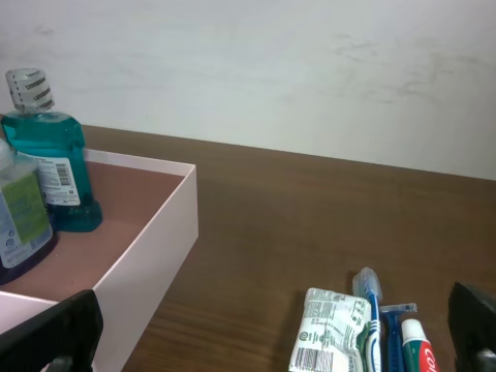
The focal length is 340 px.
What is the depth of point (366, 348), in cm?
25.4
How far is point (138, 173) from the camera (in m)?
0.35
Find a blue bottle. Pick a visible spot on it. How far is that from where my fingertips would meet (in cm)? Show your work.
Where the fingertips would meet: pixel (260, 307), depth ≈ 9.5 cm
Blue bottle: pixel (42, 130), depth ≈ 31.1 cm
Forward = object depth − fingertip depth = 31.1 − 9.5 = 21.6 cm
Right of the fingertips ≈ -20.4 cm
Down from the fingertips ≈ -8.5 cm
Distance = √(forward² + right² + down²) = √(21.6² + (-20.4)² + (-8.5)²) = 30.9 cm
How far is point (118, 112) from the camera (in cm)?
65.5
